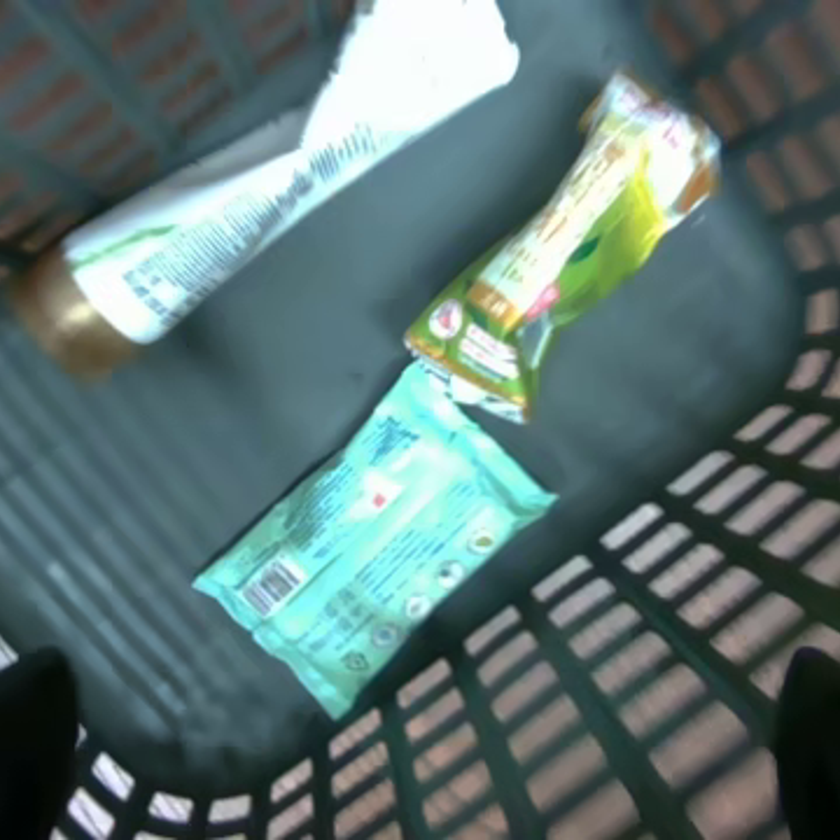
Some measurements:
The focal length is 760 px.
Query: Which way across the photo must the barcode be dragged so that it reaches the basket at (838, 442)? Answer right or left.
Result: Right.
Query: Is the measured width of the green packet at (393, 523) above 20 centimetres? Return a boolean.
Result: False
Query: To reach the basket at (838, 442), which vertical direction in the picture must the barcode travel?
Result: Up.
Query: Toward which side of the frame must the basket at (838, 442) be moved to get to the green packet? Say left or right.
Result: Left.
